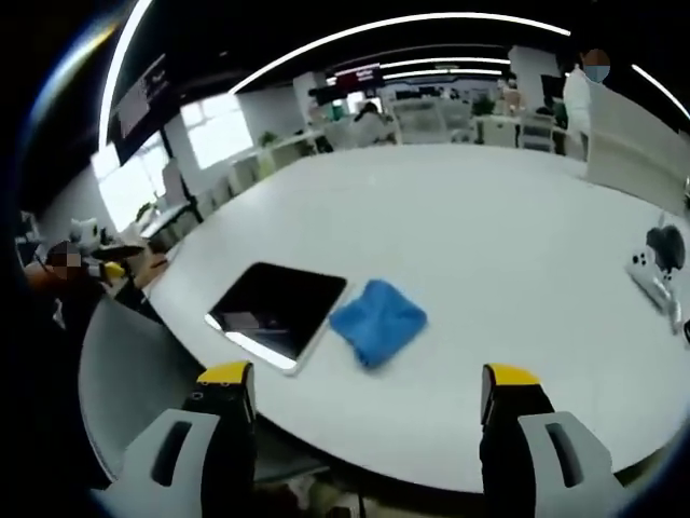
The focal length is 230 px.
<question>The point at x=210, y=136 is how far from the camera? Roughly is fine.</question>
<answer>3.79 m.</answer>
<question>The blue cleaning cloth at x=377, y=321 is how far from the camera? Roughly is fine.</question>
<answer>0.26 m.</answer>
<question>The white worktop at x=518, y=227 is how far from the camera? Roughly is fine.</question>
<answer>0.35 m.</answer>
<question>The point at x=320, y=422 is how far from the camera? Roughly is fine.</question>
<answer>0.19 m.</answer>
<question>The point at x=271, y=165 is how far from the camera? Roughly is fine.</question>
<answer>3.80 m.</answer>
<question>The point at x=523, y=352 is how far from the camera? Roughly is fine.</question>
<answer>0.19 m.</answer>
